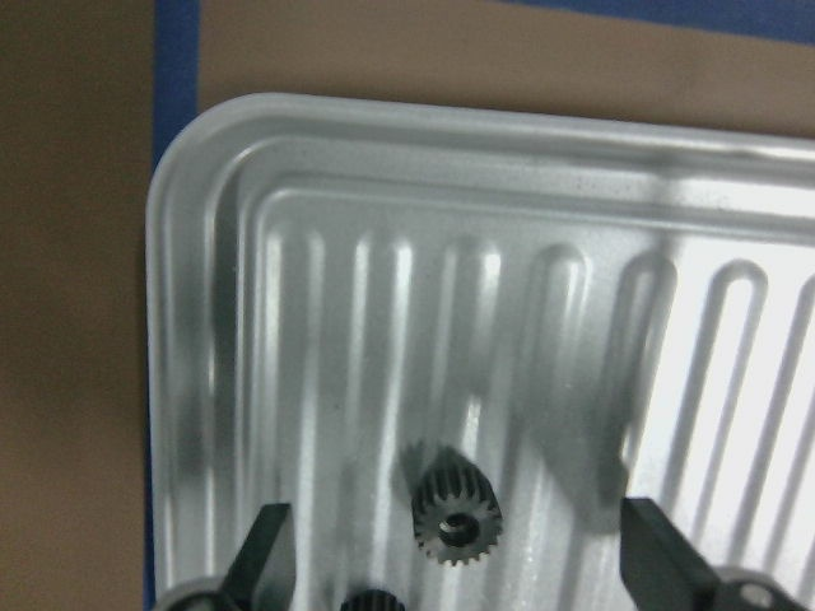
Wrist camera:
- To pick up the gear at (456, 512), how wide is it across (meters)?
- 0.020m.
